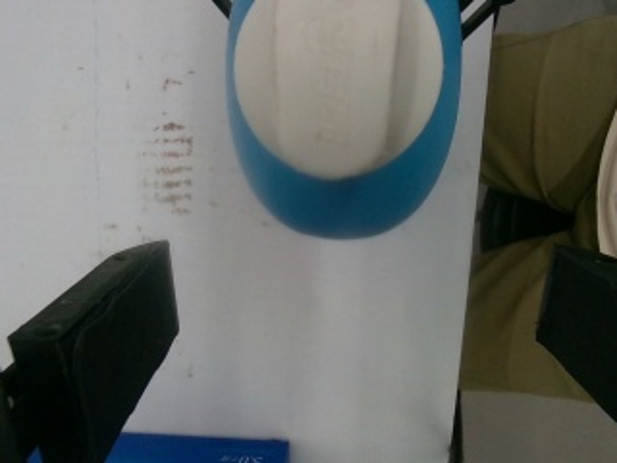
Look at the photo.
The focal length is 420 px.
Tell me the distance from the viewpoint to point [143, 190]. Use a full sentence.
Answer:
The distance from the camera to point [143, 190] comes out to 33.5 centimetres.
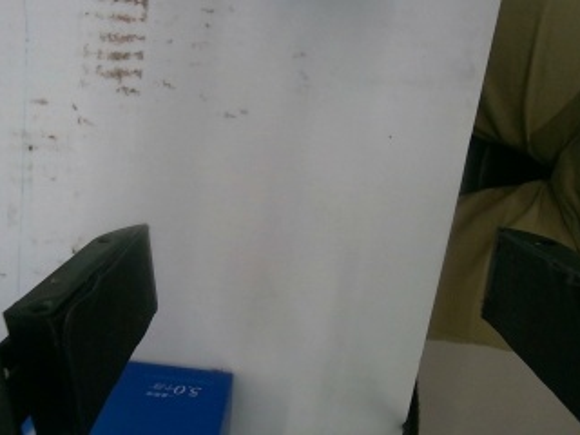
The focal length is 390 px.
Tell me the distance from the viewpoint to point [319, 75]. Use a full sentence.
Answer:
The distance from the camera to point [319, 75] comes out to 25.8 centimetres.
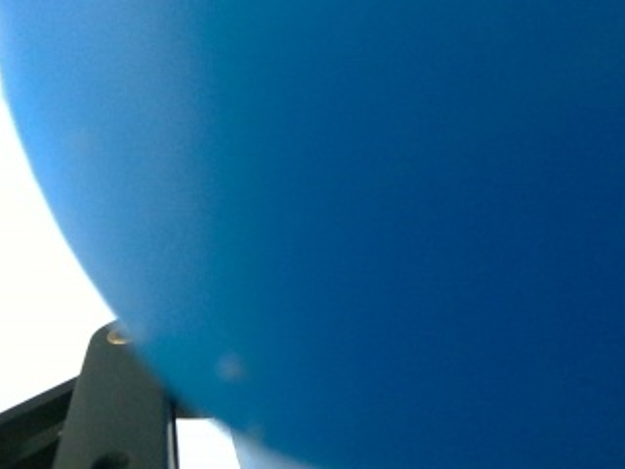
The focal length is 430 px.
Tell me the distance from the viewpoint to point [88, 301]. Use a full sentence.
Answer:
The distance from the camera to point [88, 301] comes out to 19.0 centimetres.
